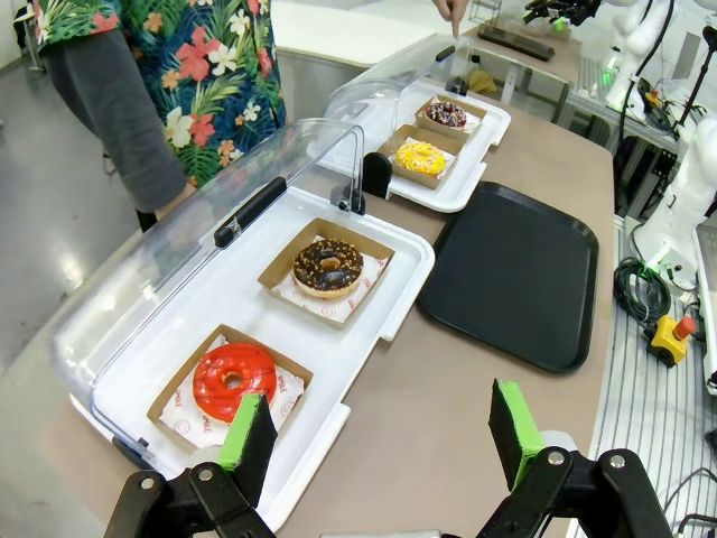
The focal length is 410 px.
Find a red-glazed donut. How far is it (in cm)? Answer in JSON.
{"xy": [244, 364], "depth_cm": 42.0}
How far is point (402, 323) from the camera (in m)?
0.521
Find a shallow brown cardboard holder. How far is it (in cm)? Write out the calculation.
Pixel: (275, 274)
Endpoints: (284, 248), (373, 293)
Size in the image = √((373 − 284)² + (293 − 248)²) = 100 px
Real size ≈ 13.4 cm
Distance from the camera = focal length × real size / size in the image = 410 × 13.4 / 100 = 54.9 cm
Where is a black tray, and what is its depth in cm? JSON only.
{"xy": [511, 280], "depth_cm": 58.7}
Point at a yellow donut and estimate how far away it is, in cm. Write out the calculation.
Pixel: (421, 157)
Endpoints: (398, 151), (445, 163)
Size in the image = √((445 − 398)² + (163 − 151)²) = 49 px
Real size ≈ 8.9 cm
Distance from the camera = focal length × real size / size in the image = 410 × 8.9 / 49 = 74.5 cm
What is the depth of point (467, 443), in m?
0.422
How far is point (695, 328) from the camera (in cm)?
60.5
